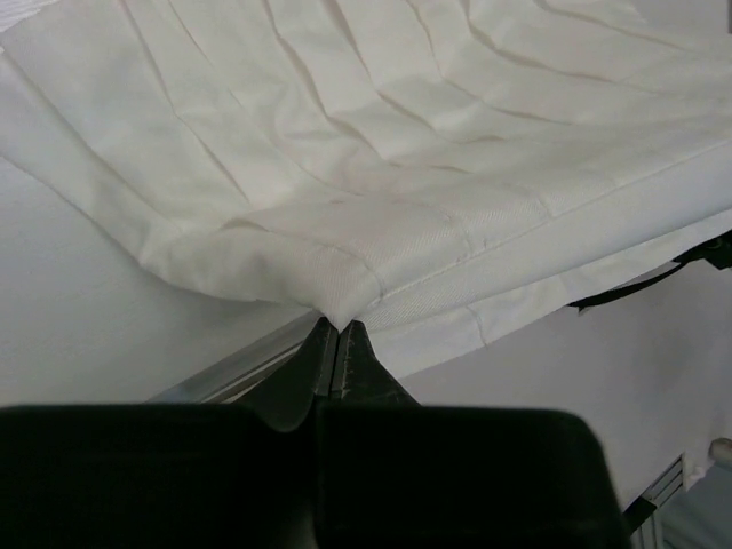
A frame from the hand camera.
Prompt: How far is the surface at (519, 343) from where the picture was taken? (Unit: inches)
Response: Its depth is about 19.0in.

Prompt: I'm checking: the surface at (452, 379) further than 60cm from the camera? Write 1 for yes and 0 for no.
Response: 0

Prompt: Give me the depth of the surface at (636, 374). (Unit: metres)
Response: 0.613m, roughly.

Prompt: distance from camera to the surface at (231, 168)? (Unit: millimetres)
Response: The surface at (231, 168) sits about 298mm away.

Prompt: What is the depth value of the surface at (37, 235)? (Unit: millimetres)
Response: That's 264mm.

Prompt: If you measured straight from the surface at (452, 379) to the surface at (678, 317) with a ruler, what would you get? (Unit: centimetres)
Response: About 40.7cm, straight-line.

